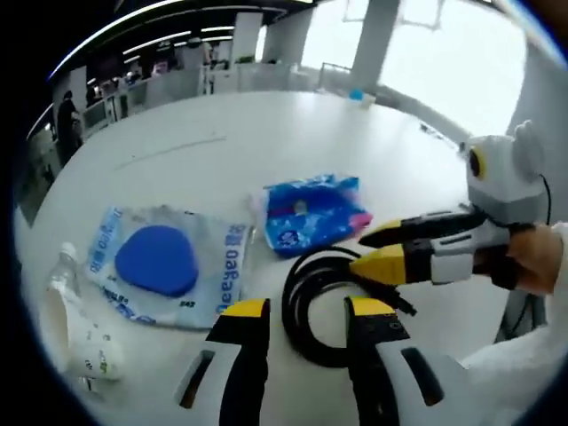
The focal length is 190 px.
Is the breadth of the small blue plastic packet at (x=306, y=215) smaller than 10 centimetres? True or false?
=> true
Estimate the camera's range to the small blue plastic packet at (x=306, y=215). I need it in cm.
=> 21.6 centimetres
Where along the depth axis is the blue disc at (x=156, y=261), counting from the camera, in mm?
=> 141 millimetres
